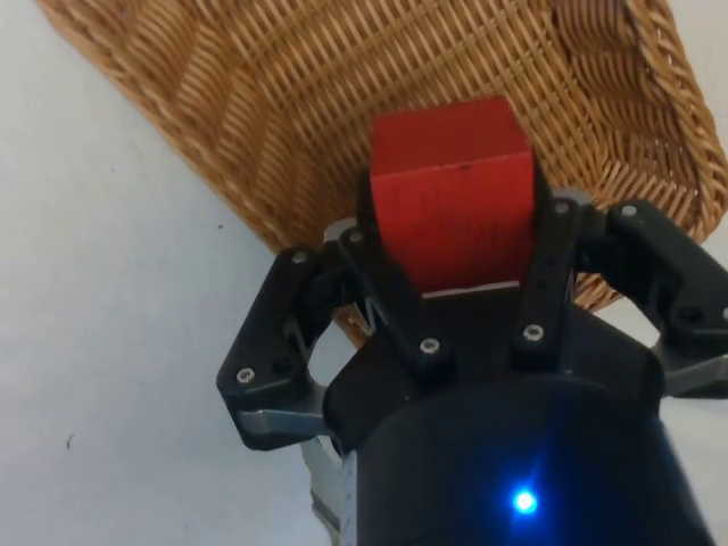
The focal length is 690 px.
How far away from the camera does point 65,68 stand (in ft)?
1.051

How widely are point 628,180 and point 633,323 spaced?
0.127m

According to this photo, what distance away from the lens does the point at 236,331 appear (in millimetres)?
429

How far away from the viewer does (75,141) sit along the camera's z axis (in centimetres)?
34.3

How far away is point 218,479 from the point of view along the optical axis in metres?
0.521

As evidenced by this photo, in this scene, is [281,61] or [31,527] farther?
[31,527]

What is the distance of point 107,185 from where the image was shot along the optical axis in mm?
359

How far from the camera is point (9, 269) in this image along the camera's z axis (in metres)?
0.386

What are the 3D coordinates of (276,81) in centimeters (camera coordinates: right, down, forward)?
(-4.1, -9.4, 31.9)

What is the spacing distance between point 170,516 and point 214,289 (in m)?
0.235

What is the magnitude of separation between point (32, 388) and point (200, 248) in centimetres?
15.9

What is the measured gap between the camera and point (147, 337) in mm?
426

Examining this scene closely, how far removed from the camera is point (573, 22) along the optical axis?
30.1cm

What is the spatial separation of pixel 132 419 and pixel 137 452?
36mm

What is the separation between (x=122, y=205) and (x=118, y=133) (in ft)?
0.136

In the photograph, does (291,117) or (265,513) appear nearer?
(291,117)

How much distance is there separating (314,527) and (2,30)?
1.397 feet

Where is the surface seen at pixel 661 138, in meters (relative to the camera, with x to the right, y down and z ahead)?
(0.138, -0.069, 0.326)

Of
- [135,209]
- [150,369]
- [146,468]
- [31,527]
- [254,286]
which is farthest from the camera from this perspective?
[31,527]

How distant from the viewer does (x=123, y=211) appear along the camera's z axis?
0.369 m

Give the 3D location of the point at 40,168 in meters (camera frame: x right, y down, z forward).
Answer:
(-0.163, -0.058, 0.350)

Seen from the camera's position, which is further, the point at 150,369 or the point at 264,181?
the point at 150,369

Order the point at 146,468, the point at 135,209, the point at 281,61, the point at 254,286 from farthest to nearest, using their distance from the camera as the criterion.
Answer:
the point at 146,468 > the point at 254,286 > the point at 135,209 > the point at 281,61
